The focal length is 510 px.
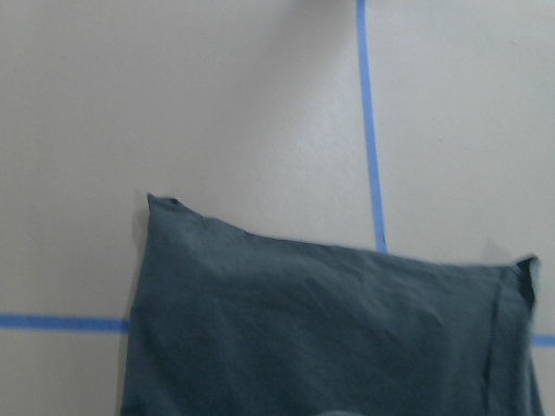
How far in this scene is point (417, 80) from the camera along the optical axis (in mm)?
517

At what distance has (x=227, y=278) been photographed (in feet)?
1.256

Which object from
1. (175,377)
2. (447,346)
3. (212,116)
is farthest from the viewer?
(212,116)

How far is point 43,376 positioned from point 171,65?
0.902 feet

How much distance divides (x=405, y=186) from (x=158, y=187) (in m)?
0.220

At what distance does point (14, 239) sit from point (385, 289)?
11.13 inches

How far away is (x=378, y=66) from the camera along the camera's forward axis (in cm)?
51.1

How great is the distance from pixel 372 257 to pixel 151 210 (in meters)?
0.183

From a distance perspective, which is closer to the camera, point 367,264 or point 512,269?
point 367,264

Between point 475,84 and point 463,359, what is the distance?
28.7cm

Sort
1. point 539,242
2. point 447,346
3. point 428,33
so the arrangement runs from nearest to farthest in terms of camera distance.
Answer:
point 447,346 < point 539,242 < point 428,33

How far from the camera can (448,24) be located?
55.5cm

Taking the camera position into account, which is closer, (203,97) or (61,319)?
(61,319)

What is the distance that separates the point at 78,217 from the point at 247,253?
13.2 centimetres

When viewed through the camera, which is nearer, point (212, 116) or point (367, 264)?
point (367, 264)

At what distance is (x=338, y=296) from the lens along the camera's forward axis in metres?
0.388

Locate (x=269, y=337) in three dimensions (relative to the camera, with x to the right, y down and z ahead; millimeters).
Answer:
(-6, 94, 365)

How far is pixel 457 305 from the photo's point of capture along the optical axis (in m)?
0.417

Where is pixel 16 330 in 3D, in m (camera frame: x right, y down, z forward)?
(-0.180, 0.084, 0.345)

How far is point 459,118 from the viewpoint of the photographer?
0.512m

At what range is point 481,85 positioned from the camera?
0.536 metres

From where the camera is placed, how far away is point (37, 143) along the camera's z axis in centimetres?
39.7

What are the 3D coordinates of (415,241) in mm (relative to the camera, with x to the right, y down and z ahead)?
(120, 29, 449)
